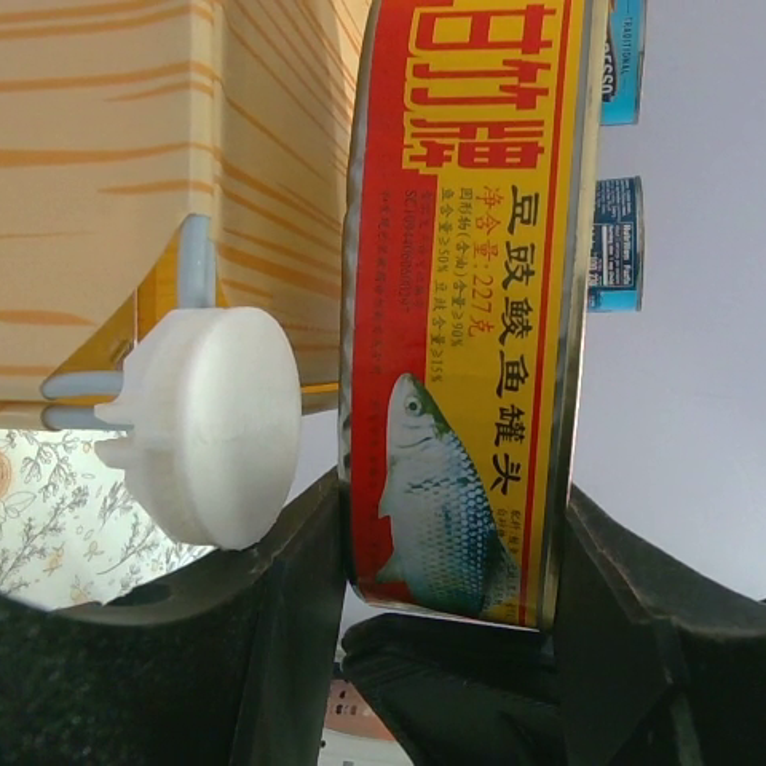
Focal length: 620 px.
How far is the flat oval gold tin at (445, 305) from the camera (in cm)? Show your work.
True size ≈ 4.0 cm
Edge pixels: (343, 299), (585, 315)
Size in the image = √((585 − 343)² + (315 − 299)²) = 243 px
Distance = focal length × true size / size in the image = 620 × 4.0 / 243 = 10.2 cm
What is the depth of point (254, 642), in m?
0.068
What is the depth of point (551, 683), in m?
0.093
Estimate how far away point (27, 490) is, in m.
0.430
